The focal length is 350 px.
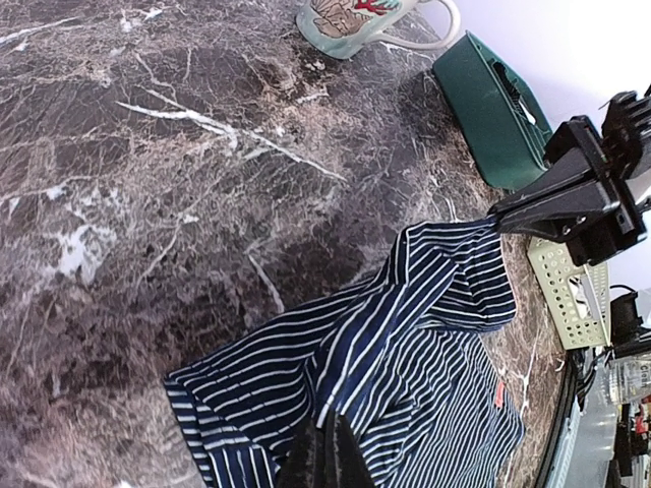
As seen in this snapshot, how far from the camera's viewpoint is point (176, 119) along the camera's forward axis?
0.194m

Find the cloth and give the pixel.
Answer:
[408, 345]

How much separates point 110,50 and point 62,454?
0.766ft

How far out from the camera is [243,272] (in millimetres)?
190

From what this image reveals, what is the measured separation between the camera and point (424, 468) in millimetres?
212

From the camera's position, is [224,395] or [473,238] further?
[473,238]

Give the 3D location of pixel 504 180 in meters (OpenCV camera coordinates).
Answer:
(0.253, -0.088, 0.420)

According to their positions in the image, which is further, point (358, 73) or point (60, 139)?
point (358, 73)

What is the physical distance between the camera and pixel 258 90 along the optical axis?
0.242m

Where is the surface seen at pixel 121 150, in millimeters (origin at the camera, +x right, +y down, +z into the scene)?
(-108, -52, 167)

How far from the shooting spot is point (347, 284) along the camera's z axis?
0.231m

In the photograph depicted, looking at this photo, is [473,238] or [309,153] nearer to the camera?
[473,238]

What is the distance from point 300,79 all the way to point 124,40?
14.8 centimetres

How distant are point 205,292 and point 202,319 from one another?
0.015 metres

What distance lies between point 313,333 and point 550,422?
17.30 inches

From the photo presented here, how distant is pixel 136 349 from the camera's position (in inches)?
5.64

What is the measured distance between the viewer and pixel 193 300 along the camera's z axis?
16.8 cm

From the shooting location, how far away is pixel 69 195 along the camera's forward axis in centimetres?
14.4
